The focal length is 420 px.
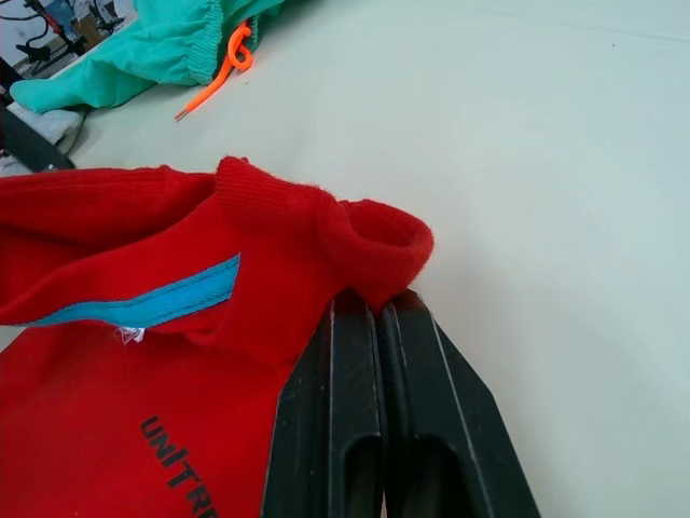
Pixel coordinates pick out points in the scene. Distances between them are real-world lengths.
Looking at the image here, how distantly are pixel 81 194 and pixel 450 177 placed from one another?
0.139 meters

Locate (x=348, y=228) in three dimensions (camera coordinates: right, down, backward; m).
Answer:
(0.001, -0.005, -0.078)

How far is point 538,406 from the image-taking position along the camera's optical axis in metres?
0.106

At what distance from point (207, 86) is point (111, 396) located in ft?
0.926

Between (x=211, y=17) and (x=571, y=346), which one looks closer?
(x=571, y=346)

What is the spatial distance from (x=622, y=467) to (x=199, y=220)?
127 mm

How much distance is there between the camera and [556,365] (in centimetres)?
11.1

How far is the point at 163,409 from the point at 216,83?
0.282 metres

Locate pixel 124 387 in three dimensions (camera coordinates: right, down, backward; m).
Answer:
(-0.077, 0.046, -0.146)

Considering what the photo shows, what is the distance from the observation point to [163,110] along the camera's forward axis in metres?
0.367

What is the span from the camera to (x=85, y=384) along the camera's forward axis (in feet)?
0.505

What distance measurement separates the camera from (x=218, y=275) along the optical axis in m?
0.125

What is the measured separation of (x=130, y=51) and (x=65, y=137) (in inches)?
4.00

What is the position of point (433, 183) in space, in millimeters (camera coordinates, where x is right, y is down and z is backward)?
(37, -29, -172)

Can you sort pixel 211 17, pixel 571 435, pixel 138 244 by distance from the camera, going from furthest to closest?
pixel 211 17 > pixel 138 244 > pixel 571 435

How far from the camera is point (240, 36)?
0.338 metres

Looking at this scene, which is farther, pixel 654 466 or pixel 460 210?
pixel 460 210

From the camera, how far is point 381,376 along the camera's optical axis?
6.5cm

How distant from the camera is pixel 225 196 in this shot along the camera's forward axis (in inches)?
3.69

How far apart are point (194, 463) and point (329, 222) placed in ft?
0.298

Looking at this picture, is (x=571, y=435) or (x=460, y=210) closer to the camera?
(x=571, y=435)

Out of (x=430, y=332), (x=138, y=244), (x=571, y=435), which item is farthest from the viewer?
(x=138, y=244)

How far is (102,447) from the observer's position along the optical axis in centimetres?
13.6
